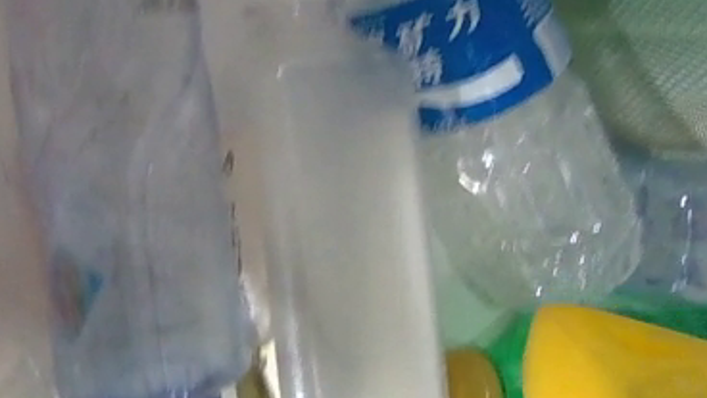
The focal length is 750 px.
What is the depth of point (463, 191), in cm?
25.9
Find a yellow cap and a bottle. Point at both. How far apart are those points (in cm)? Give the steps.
Yellow cap: at (473, 385), depth ≈ 24.3 cm
Bottle: at (529, 199), depth ≈ 25.2 cm
Gap across the image ≈ 6.3 cm
Depth gap = 25.2 - 24.3 = 0.9 cm
Total distance = sqrt(gap across the image^2 + depth gap^2) = sqrt(6.3^2 + 0.9^2) = 6.4 cm
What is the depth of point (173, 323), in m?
0.20
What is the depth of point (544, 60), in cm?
23.5
